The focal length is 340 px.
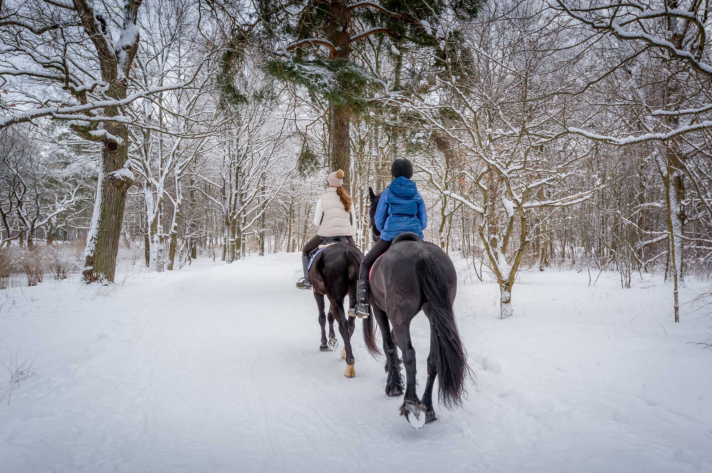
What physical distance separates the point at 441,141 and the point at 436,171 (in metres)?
0.94

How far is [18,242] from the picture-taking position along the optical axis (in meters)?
25.6

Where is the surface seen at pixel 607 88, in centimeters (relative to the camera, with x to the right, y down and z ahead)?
(462, -271, 620)

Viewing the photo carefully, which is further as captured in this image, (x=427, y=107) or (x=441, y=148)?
(x=441, y=148)

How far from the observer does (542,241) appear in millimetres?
20391

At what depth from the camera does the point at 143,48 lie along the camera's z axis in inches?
510

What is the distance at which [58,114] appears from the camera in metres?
5.54

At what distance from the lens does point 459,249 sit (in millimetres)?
19312

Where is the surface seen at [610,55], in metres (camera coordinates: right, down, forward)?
(4.89, -3.48, 6.48)

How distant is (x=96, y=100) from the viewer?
736 centimetres

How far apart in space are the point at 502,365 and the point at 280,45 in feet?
26.5

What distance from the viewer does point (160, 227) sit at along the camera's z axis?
17.8m

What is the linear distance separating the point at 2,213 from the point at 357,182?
19.1 m

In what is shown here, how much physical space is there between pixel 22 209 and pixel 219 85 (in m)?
23.5

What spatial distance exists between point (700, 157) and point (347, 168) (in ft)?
30.7

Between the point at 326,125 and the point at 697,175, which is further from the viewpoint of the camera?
the point at 326,125

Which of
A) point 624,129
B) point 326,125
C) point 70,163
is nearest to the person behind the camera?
point 624,129

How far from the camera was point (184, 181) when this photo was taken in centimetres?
2880

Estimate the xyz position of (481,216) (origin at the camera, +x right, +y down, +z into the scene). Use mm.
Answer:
(3074, -498, 8297)

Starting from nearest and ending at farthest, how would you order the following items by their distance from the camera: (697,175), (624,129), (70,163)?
(624,129), (697,175), (70,163)

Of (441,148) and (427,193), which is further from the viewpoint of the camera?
(427,193)

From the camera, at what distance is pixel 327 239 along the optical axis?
5918 mm

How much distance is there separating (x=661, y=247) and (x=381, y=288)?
2043 cm
